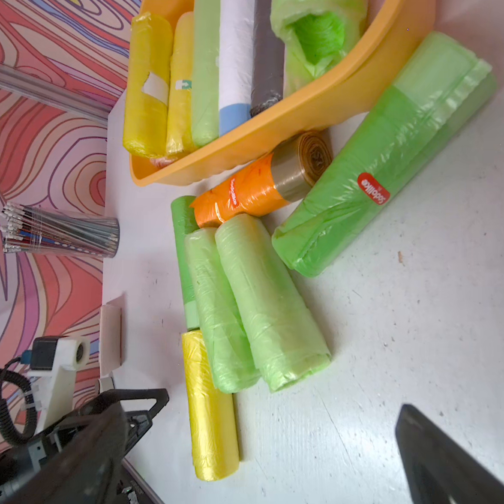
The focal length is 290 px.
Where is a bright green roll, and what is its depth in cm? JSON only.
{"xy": [444, 84], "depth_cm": 14.4}
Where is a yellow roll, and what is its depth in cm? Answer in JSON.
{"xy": [215, 454], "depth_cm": 27.9}
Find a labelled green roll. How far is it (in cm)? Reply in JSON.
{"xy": [235, 376], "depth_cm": 25.1}
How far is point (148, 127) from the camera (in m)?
0.33
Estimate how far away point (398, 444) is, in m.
0.10
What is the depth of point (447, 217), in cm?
17.5
